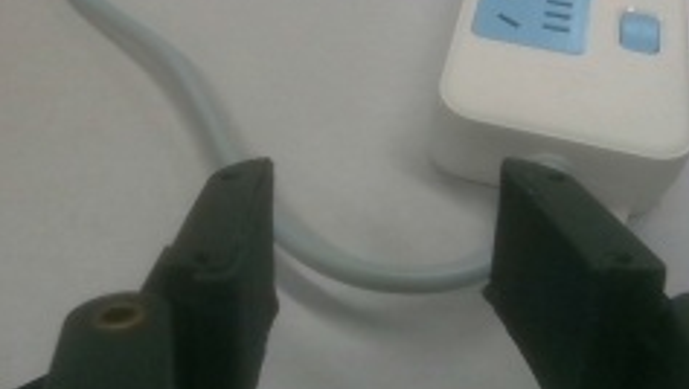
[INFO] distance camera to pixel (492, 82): 180mm
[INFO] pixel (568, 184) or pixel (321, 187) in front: pixel (568, 184)
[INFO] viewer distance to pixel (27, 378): 162mm
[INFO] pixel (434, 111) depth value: 182mm
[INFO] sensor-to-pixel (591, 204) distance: 87mm
